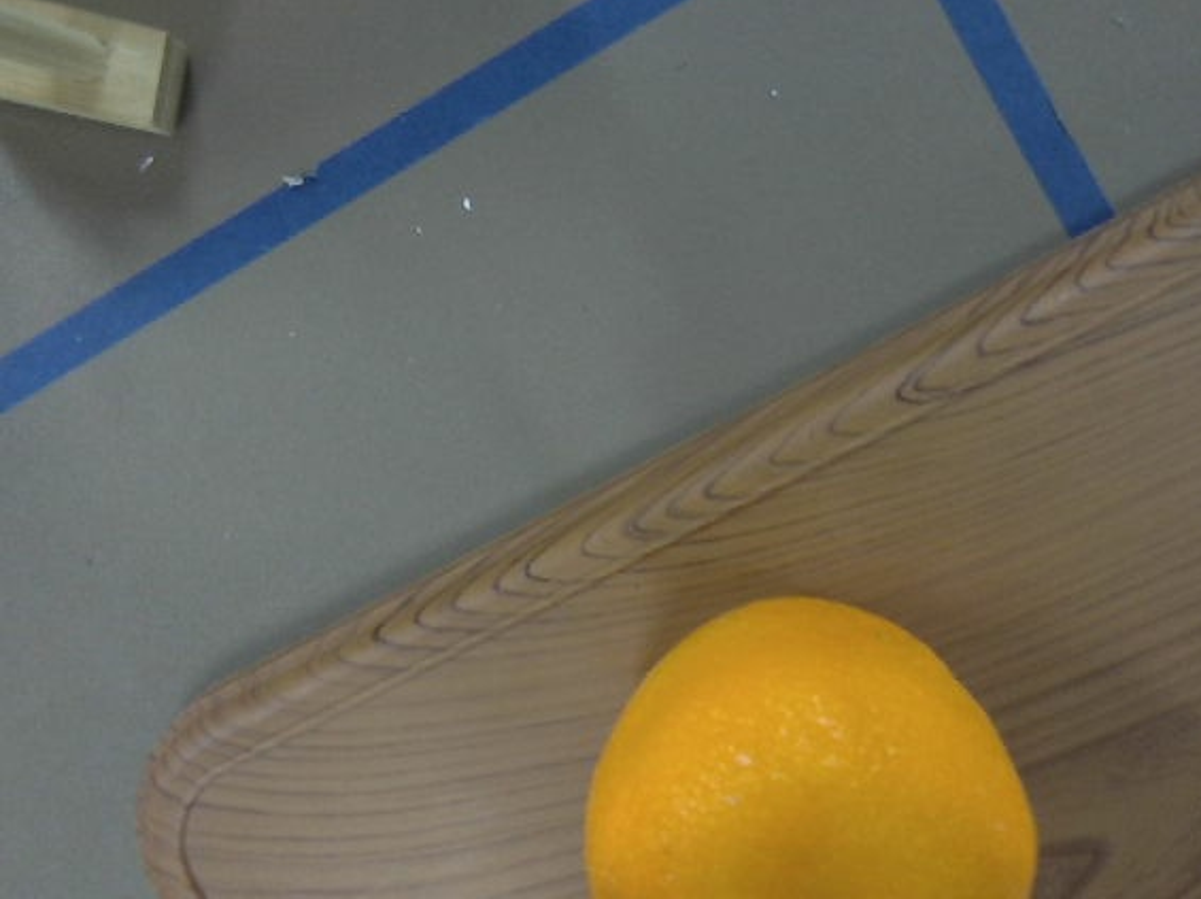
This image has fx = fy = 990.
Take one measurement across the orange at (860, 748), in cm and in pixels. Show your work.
Real span ≈ 6.5 cm
Edge pixels: (604, 748), (1004, 748)
Span in pixels = 1004 − 604 = 400 px
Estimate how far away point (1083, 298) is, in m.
0.19
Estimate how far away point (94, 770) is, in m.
0.22
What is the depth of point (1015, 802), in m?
0.15
